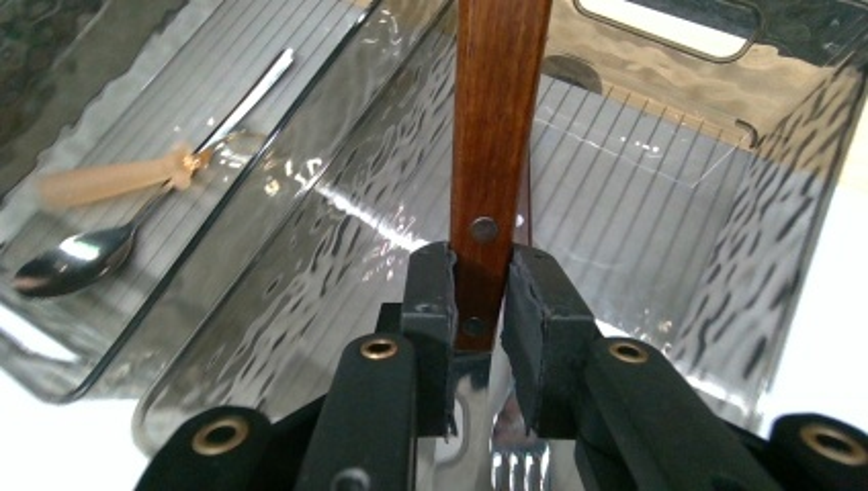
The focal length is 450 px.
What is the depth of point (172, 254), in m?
0.229
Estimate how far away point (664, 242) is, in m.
0.212
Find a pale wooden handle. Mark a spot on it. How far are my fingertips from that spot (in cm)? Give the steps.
Where the fingertips would meet: pixel (468, 271), depth ≈ 11.2 cm
Pale wooden handle: pixel (80, 187), depth ≈ 23.5 cm
Ahead = object depth - fingertip depth = 23.5 - 11.2 = 12.3 cm
Right of the fingertips ≈ -19.6 cm
Down from the fingertips ≈ -3.8 cm
Distance = √(ahead² + right² + down²) = √(12.3² + (-19.6)² + (-3.8)²) = 23.4 cm
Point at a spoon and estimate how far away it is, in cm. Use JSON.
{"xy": [91, 252], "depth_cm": 21.7}
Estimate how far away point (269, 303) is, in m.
0.168
